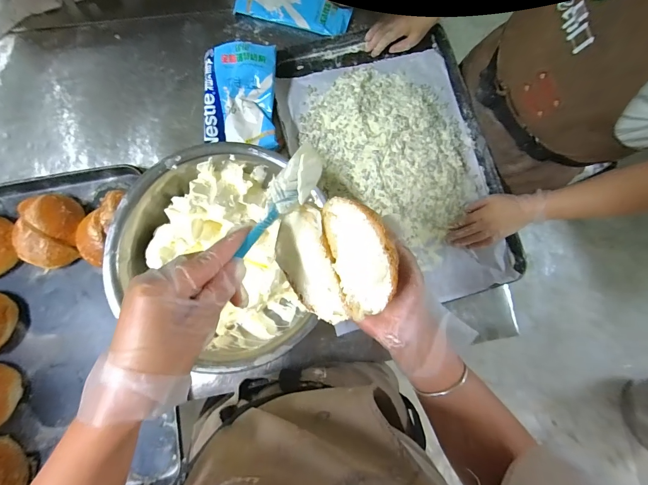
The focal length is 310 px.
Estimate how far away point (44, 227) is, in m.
0.548
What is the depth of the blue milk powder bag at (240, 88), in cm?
61.1
